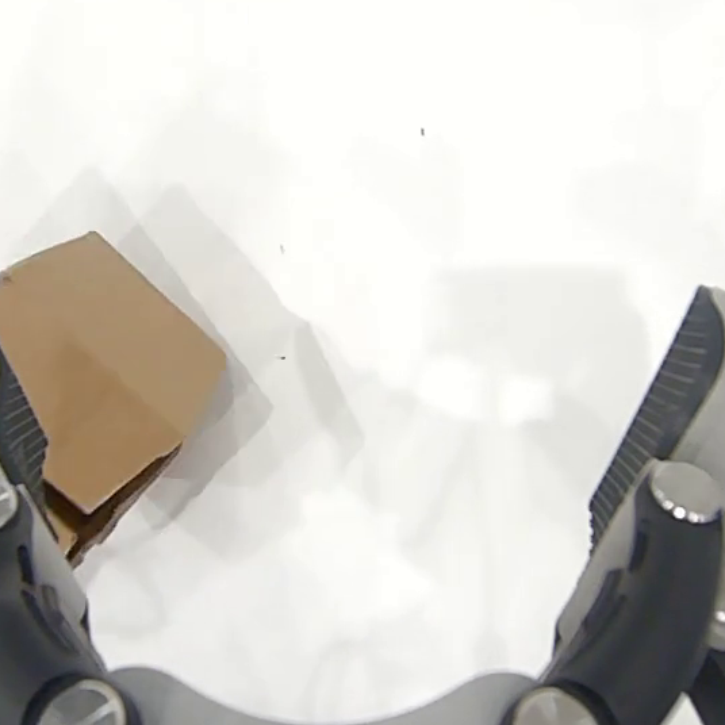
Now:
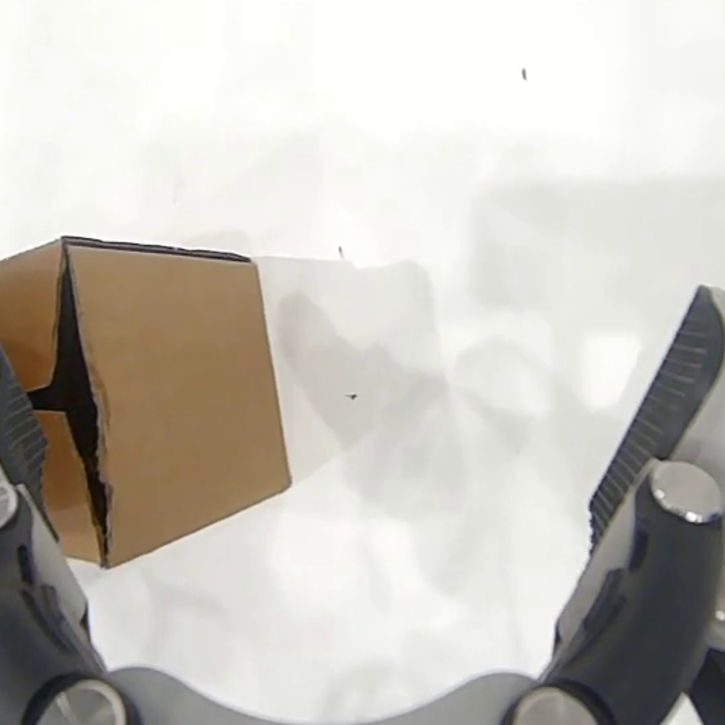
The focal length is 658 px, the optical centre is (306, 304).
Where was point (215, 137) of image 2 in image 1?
[199, 171]
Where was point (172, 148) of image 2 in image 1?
[161, 176]
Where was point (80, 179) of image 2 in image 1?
[75, 193]
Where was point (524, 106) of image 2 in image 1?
[439, 172]
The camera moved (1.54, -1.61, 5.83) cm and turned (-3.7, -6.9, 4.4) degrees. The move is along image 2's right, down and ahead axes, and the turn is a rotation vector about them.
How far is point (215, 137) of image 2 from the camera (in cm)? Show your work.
Match in image 1: (199, 171)
Lens distortion: small
Without the rotation = (199, 171) rotated by (3.7, 6.9, -4.4) degrees = (267, 134)
Shift in x = 267 − 215 = 52 px
Pixels from centre = 267 − 306 = -39 px
Depth = (focal length × move right − pixels from centre × move ahead) / shift = (658 × 1.54 − (-39) × 5.83) / 52 = (1013.32 − (-227.37)) / 52 = 1240.69 / 52 = 23.9 cm
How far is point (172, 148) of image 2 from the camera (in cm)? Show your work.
Match in image 1: (161, 176)
Lens distortion: small
Without the rotation = (161, 176) rotated by (3.7, 6.9, -4.4) degrees = (230, 143)
Shift in x = 230 − 172 = 58 px
Pixels from centre = 230 − 306 = -76 px
Depth = (focal length × move right − pixels from centre × move ahead) / shift = (658 × 1.54 − (-76) × 5.83) / 58 = (1013.32 − (-443.08)) / 58 = 1456.4 / 58 = 25.1 cm
